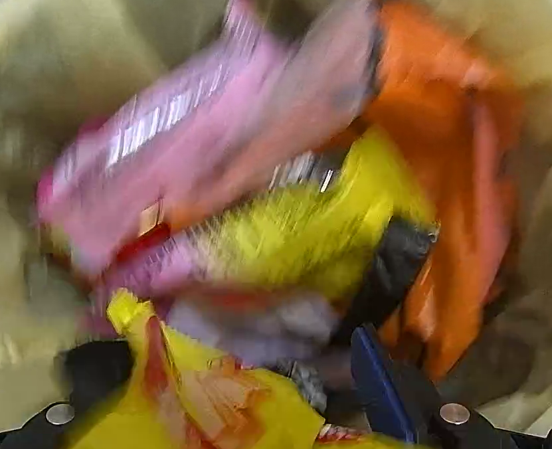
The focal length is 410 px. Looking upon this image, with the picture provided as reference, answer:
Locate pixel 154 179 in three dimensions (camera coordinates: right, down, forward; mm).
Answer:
(-39, -14, 127)

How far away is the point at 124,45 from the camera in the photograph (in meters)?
0.119

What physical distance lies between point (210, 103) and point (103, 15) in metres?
0.047

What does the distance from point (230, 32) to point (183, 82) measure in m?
0.024

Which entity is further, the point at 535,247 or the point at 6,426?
the point at 535,247

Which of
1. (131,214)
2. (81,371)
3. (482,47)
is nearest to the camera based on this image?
(81,371)

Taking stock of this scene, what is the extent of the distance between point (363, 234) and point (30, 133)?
113 mm

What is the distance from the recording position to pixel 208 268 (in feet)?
0.389

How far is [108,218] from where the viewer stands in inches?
5.09

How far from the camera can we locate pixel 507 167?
0.119 meters

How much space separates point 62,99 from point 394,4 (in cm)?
11.4

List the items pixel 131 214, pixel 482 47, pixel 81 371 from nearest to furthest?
pixel 81 371 < pixel 482 47 < pixel 131 214

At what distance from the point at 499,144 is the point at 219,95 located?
9.3 cm

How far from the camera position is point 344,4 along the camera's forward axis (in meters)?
0.116

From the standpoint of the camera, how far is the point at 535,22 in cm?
9.1

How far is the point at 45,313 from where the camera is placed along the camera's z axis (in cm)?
12.8

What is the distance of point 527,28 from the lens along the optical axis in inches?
3.66

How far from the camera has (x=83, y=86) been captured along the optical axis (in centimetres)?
12.0

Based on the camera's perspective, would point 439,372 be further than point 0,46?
Yes

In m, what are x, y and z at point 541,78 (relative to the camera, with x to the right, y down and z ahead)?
(0.078, -0.042, 0.095)

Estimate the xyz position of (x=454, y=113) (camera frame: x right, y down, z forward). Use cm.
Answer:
(5.5, -3.4, 11.5)

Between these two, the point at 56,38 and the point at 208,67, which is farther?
the point at 208,67

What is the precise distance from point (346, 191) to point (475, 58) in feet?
0.197
